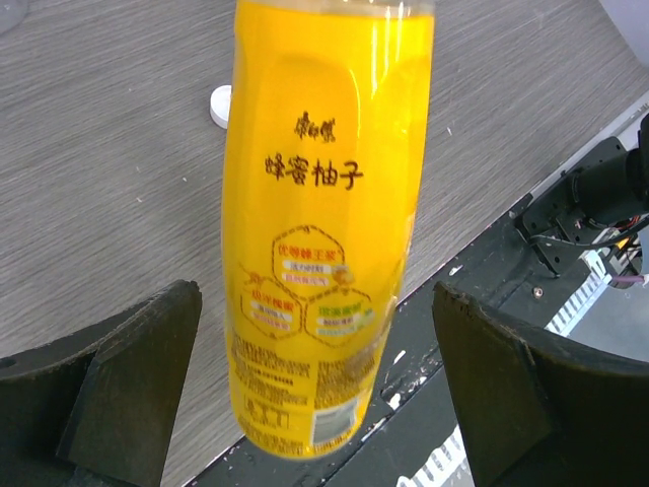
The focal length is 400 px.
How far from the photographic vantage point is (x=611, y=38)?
0.518 metres

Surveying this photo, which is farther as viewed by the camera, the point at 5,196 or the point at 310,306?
the point at 5,196

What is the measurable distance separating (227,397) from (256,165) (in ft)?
0.686

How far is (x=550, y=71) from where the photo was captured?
459 mm

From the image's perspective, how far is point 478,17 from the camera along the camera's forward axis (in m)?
0.437

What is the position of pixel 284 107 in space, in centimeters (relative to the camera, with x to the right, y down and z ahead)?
(-1.0, -3.4, 9.6)

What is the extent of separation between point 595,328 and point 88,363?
450 millimetres

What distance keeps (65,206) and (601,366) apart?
29.4 cm

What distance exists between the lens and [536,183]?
1.346ft

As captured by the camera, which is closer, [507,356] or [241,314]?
[507,356]

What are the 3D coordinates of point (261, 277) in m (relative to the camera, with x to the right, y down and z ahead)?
(-0.019, 0.009, 0.116)

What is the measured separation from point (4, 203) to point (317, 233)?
245mm

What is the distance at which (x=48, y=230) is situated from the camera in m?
0.252

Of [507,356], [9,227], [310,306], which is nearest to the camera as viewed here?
[507,356]

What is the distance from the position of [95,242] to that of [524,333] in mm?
261

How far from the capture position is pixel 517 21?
0.459 m

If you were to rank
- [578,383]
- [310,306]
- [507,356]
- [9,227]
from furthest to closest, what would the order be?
[9,227], [310,306], [507,356], [578,383]

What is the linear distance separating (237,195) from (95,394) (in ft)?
0.190

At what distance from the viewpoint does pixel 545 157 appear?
1.388 ft

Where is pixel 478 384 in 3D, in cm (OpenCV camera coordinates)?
(4.1, 3.7, 10.5)

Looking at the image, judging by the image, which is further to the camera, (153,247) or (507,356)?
(153,247)

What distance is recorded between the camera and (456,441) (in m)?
0.313

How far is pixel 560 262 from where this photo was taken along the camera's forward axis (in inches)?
15.17
